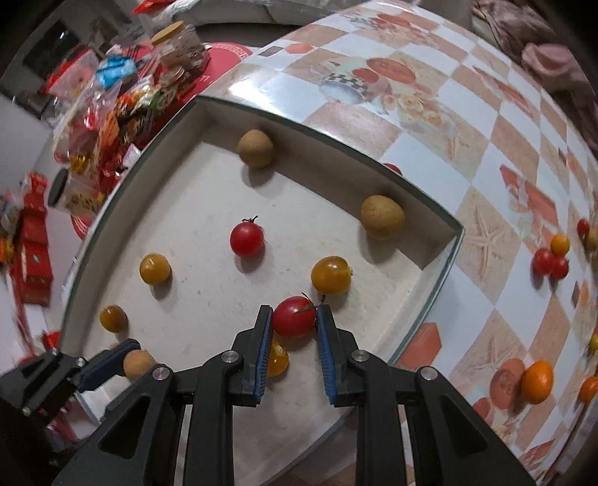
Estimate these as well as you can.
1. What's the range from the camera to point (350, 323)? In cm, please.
12.5 cm
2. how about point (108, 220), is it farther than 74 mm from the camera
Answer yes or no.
Yes
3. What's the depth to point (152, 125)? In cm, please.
36.9 cm
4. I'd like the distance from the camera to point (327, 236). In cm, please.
13.6 cm
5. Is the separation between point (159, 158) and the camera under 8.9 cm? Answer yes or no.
No
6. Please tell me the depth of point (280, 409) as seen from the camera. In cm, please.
11.9 cm
